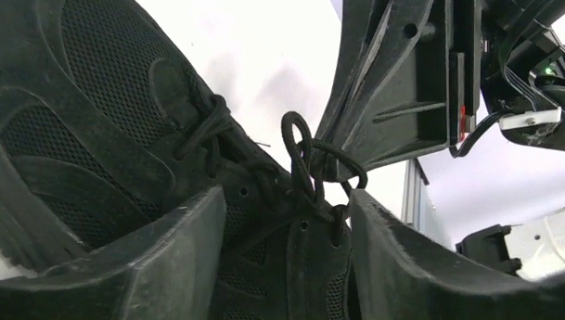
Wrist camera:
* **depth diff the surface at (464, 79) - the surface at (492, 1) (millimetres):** -37
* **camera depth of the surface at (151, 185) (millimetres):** 160
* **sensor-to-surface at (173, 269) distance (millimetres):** 97
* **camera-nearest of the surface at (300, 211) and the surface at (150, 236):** surface at (150, 236)
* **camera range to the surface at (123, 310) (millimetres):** 72
